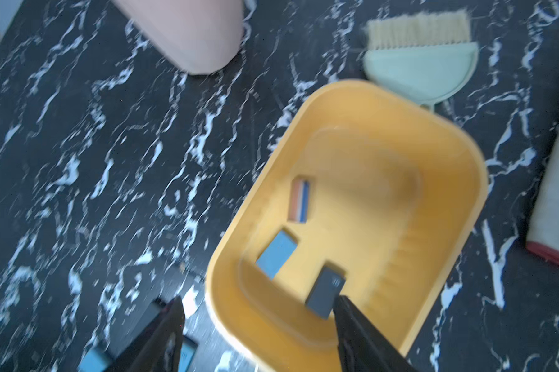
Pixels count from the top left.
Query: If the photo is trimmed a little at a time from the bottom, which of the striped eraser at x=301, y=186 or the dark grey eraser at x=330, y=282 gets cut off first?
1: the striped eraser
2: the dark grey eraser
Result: 2
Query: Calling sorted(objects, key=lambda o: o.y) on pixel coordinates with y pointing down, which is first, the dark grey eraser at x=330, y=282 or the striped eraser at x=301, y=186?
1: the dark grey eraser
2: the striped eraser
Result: 2
